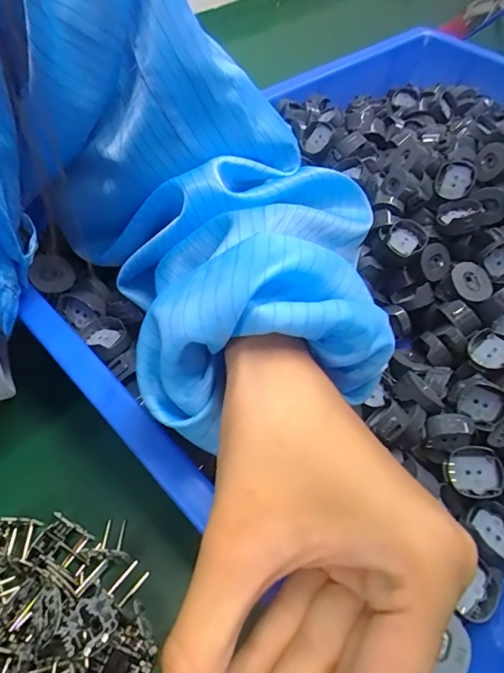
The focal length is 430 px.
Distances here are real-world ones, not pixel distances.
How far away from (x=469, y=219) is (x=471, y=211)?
0.011m

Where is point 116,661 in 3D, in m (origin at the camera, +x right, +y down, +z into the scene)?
(-0.062, 0.149, 0.196)

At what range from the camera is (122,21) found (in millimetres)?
175

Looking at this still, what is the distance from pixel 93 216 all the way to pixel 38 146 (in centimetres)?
4.9

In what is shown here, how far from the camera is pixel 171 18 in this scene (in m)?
0.179

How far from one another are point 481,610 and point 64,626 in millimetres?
187

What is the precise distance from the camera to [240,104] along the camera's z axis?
21.0cm

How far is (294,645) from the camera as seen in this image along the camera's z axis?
0.121 m

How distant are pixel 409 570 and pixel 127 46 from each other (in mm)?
217

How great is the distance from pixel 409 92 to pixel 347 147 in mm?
188

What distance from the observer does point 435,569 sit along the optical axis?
0.099 metres

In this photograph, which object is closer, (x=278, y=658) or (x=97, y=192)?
(x=278, y=658)

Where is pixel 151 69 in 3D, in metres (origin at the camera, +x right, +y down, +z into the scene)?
(-0.043, -0.115, 0.184)

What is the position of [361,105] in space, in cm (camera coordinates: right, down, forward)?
(9.9, -20.9, 38.6)

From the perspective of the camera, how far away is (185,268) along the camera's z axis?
7.70 inches

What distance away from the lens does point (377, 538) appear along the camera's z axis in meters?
0.106

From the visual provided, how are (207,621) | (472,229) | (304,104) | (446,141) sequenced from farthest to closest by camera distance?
(304,104) > (446,141) > (472,229) > (207,621)

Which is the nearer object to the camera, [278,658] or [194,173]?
[278,658]

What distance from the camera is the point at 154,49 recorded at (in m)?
0.182

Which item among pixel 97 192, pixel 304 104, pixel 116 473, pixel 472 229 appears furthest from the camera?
pixel 304 104

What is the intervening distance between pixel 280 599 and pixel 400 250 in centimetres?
22.1

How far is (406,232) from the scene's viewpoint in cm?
29.0
